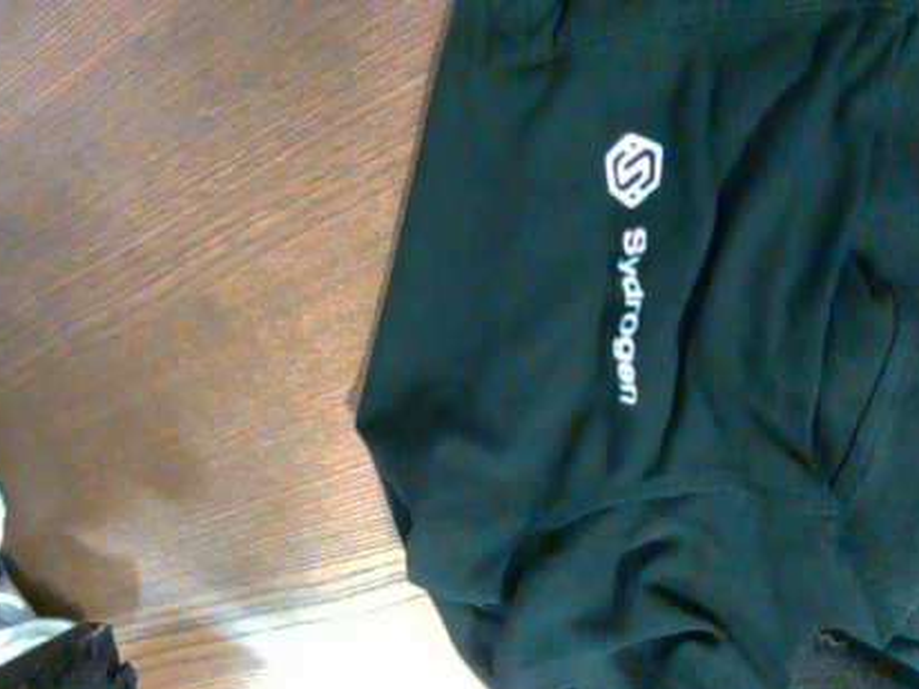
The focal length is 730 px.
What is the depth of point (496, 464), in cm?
28.8
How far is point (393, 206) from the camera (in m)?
0.29
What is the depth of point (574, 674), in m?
0.30
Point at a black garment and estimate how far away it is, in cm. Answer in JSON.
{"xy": [714, 342], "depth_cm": 23.8}
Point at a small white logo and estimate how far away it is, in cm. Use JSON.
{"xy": [634, 157], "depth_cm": 24.7}
